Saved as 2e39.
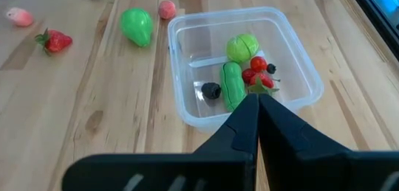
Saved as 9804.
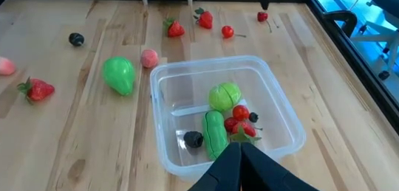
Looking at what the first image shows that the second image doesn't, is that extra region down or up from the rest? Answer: Down
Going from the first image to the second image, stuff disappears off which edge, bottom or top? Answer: Bottom
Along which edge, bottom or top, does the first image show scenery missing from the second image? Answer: Bottom
